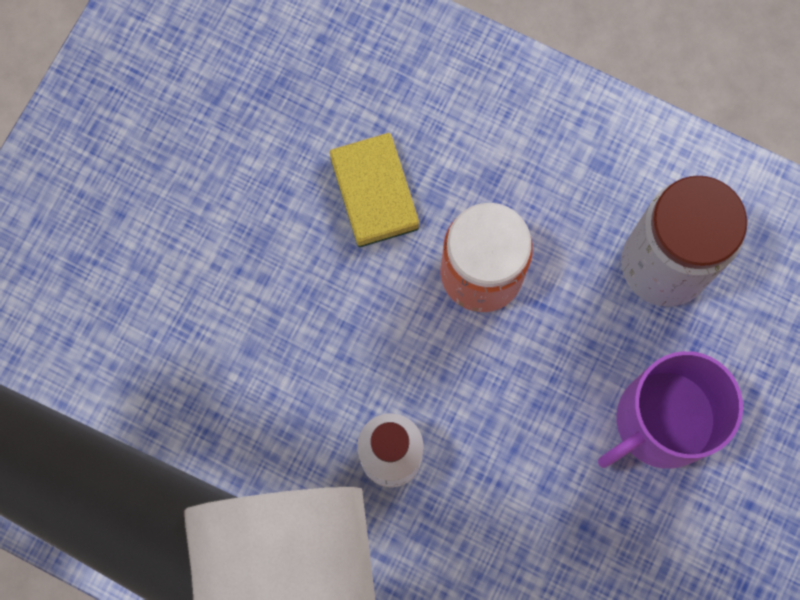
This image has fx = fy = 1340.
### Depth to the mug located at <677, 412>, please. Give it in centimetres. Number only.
115.2

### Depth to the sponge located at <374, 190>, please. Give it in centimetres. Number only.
117.3

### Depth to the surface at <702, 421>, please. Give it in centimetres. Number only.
115.0

